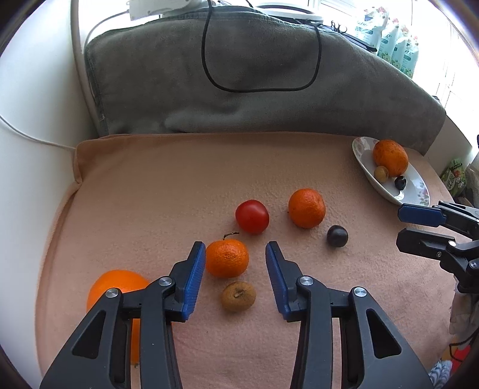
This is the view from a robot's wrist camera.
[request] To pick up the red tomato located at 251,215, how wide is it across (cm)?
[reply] 3.3 cm
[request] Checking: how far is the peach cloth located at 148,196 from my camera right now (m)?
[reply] 0.198 m
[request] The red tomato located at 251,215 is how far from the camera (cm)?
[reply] 16.6 cm
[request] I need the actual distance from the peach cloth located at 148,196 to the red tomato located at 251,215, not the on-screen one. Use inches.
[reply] 4.8 in
